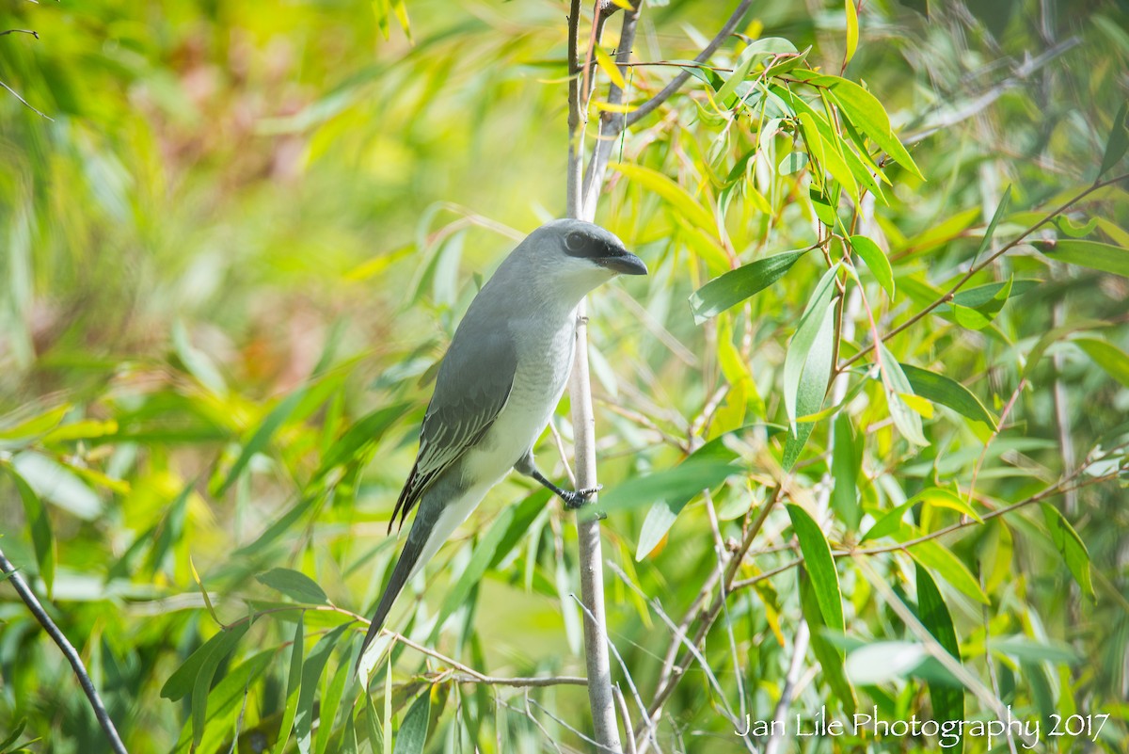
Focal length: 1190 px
3D distance between the bird near column 499, row 389 and the thin twig near column 487, row 679 (inches): 6.1
3D distance between the green leaf near column 947, row 640 and point column 515, row 286 (inches): 10.9
3D distance between point column 510, row 310 and point column 1071, row 4 (inches): 12.4
farther of the green leaf near column 947, row 640 and the bird near column 499, row 389: bird
the thin twig near column 487, row 679 depth value (inches): 21.9
point column 452, row 422 range from camera (inches): 25.5
